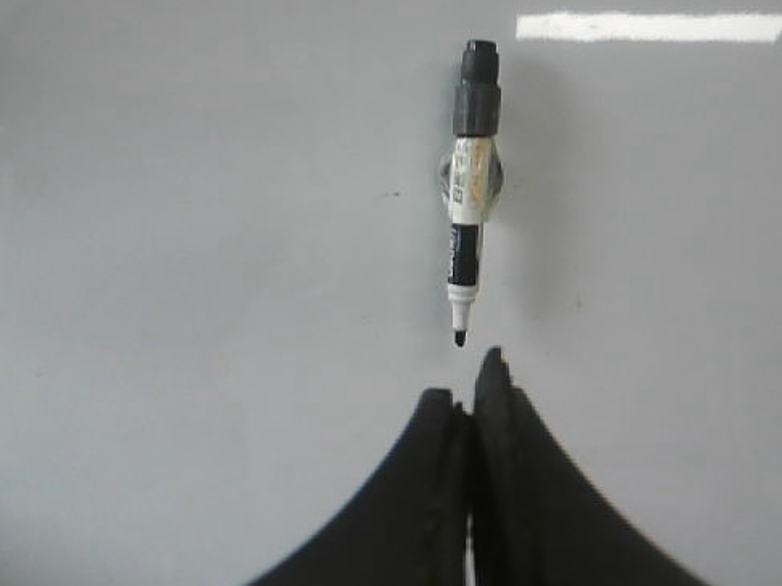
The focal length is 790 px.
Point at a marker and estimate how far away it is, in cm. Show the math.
Position in the image: (472, 179)
Edge pixels: (472, 40), (472, 302)
Apparent size = 302 - 40 = 262 px
True size ≈ 11.4 cm
Distance from the camera = focal length × true size / apparent size = 790 × 11.4 / 262 = 34.4 cm
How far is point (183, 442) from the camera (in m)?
0.396
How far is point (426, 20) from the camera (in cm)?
35.2
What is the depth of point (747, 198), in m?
0.372
